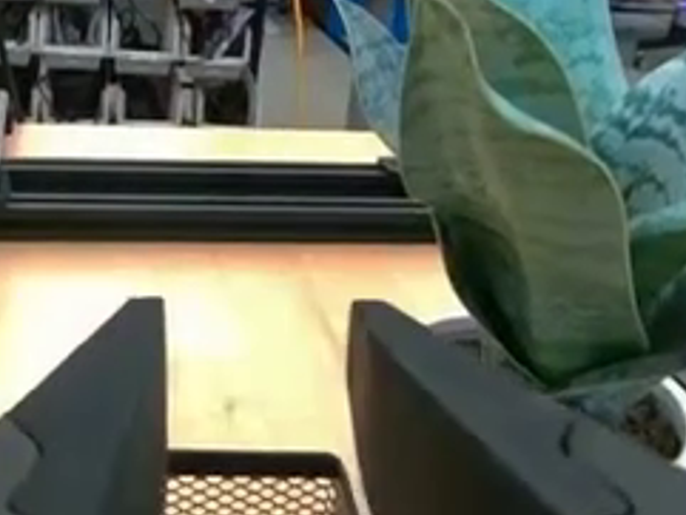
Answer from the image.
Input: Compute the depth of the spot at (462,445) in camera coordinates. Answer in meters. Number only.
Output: 0.077
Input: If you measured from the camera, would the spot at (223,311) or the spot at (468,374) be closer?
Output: spot at (468,374)
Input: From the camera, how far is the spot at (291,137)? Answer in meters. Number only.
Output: 0.659
